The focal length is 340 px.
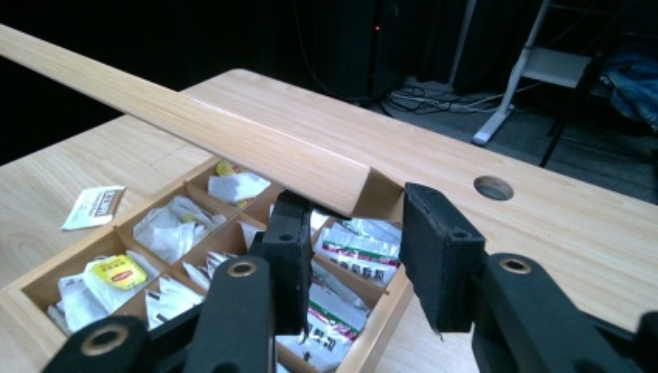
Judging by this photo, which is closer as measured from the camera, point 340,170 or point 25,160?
point 340,170

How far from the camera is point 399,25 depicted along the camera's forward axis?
1.852 metres

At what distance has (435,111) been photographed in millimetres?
2010

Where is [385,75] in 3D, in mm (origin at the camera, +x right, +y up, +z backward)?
(333, 645, -1962)

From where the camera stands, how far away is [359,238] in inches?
10.43

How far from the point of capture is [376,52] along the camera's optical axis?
5.678 feet

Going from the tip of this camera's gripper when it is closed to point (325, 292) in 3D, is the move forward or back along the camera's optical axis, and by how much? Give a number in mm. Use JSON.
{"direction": "forward", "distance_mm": 115}

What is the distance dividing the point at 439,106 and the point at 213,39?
1.350 metres

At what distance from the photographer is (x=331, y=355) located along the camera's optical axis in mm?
203

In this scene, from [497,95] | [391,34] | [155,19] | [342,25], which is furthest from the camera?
[497,95]

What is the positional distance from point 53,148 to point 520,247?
623 mm

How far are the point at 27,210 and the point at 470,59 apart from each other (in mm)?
2233

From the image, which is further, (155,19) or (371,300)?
(155,19)

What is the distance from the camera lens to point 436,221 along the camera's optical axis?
0.079m

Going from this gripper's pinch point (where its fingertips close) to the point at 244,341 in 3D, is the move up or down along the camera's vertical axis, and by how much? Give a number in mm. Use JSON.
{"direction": "down", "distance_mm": 17}

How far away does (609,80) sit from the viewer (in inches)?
48.93

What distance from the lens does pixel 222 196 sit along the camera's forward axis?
12.62 inches

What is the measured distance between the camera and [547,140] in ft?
5.823

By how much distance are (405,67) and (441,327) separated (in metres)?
2.330

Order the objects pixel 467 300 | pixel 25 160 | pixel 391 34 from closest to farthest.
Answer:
pixel 467 300
pixel 25 160
pixel 391 34

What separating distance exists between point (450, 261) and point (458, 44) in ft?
7.836

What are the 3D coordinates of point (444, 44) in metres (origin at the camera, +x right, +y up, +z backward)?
(0.743, 0.907, -2.148)

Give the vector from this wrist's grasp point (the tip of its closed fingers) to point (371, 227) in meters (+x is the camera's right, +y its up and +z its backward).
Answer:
(0.027, -0.027, -0.165)

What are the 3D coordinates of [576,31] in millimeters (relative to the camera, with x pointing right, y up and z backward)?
(1232, 767, -1663)

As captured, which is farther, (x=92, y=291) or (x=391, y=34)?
(x=391, y=34)

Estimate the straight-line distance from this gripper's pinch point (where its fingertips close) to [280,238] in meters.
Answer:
0.043

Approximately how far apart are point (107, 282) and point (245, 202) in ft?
0.403
